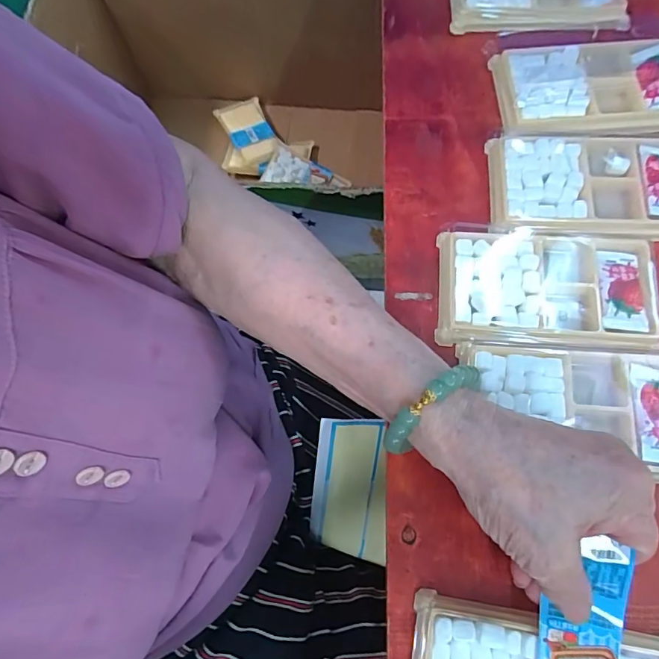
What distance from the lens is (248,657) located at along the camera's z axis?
328 mm

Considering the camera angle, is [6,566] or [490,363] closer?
[6,566]

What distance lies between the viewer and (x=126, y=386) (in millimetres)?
223

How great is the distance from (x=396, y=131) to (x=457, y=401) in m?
0.24

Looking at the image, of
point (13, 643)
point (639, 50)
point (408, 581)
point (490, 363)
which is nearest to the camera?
point (13, 643)

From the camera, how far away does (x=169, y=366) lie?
0.25 m

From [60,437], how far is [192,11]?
0.73m

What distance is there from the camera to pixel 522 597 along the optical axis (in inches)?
8.71

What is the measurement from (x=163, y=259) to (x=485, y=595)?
26.2 centimetres

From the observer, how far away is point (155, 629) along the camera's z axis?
0.796 feet

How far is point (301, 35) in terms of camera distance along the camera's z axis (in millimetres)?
750

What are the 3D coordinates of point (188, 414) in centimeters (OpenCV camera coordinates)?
(-7.9, 5.1, 25.8)

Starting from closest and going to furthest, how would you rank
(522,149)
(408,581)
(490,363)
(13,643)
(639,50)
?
1. (13,643)
2. (408,581)
3. (490,363)
4. (522,149)
5. (639,50)

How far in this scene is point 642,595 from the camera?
0.729ft

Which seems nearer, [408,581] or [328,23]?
[408,581]

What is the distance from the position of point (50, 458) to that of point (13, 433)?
0.077ft

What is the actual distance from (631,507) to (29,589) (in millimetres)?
262

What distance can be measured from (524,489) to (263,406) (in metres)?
0.23

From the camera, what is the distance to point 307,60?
0.78 m

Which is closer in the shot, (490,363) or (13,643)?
(13,643)

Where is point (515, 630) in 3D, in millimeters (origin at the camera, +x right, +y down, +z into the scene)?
(95, 154, 210)

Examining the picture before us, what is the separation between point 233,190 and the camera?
258mm

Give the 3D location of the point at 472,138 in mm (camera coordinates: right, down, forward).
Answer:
(106, -135, 354)
